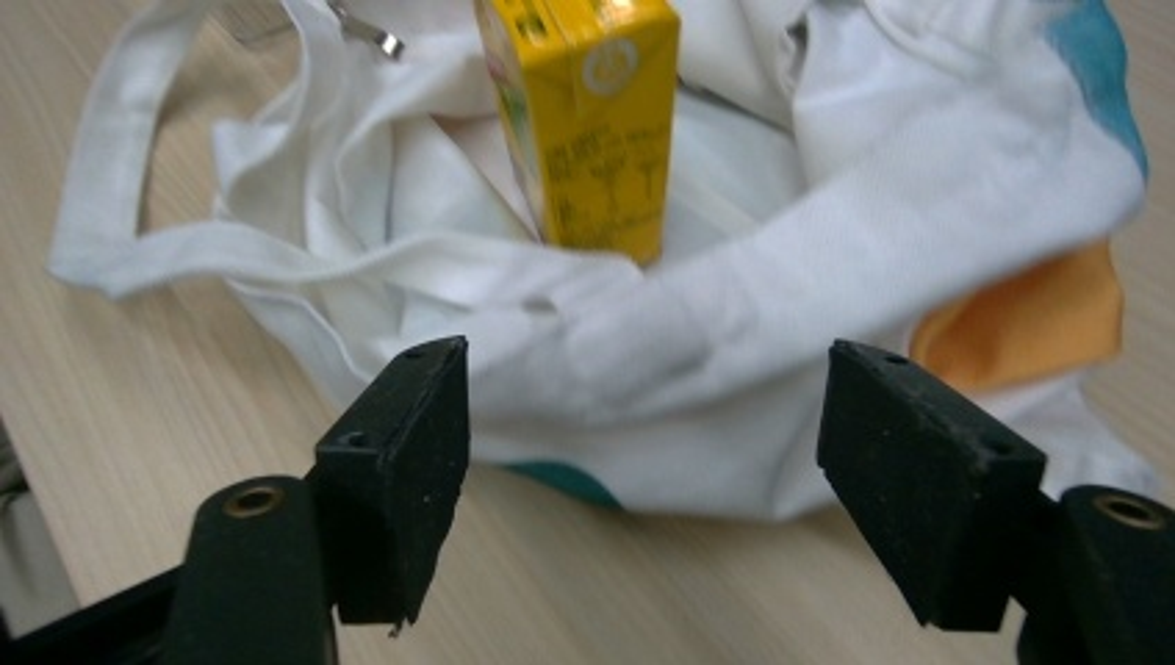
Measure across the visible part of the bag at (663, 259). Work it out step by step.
Physical size ≈ 32.6 cm
Edge pixels: (51, 259), (1107, 259)
Size in the image = 1107 - 51 = 1056 px
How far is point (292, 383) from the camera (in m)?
0.21
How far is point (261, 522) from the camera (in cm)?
6.2
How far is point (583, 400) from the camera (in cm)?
14.0
